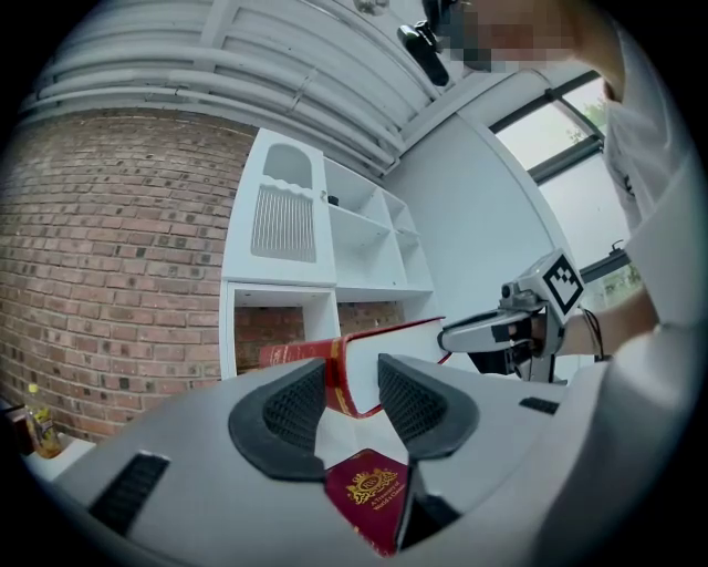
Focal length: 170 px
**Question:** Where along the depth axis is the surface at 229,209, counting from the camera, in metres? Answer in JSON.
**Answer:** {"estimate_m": 0.638}

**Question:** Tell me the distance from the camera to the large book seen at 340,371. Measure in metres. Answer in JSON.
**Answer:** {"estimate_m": 0.097}

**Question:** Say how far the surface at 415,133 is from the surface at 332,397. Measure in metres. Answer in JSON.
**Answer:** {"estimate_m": 1.988}

